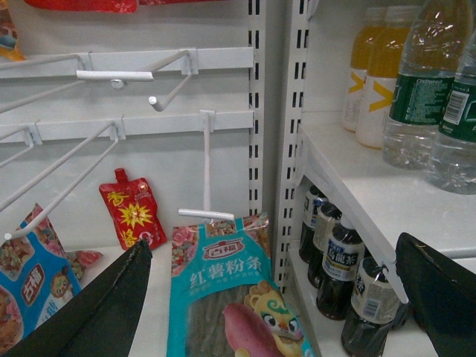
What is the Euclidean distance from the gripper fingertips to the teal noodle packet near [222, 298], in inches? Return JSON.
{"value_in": 14.9}
